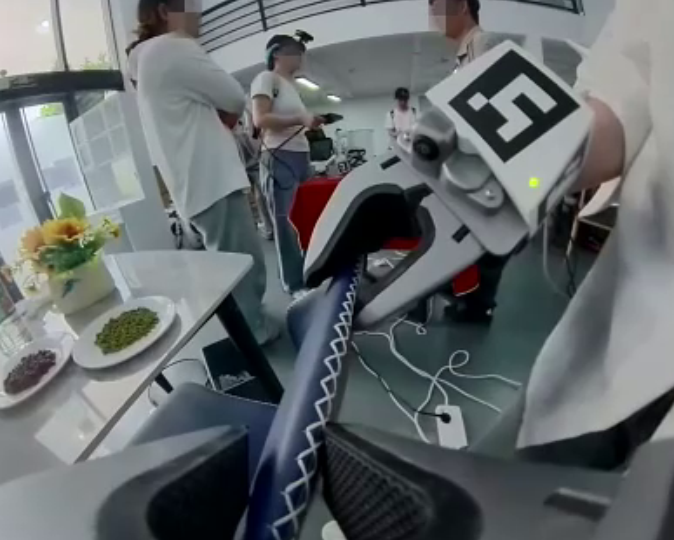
please estimate depth for the spot at pixel (x=444, y=394)
(Unit: inches) No need to be exact.
Answer:
About 39in.
Find the navy chair backrest. Give the pixel, then the depth in inches.
Answer:
(x=309, y=371), 4in
